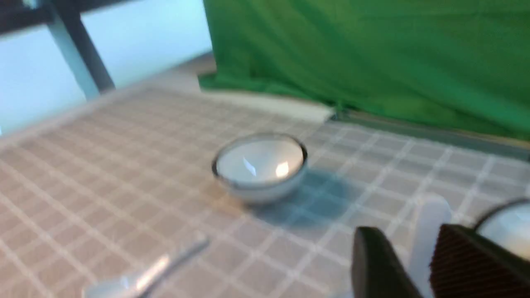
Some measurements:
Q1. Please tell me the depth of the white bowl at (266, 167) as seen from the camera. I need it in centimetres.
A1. 46.0

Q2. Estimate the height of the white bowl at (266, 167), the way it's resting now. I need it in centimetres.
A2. 5.1

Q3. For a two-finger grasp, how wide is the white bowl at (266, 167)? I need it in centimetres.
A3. 10.8

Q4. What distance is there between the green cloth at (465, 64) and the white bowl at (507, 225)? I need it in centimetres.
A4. 21.3

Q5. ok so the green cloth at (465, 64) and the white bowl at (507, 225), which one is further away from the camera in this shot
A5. green cloth

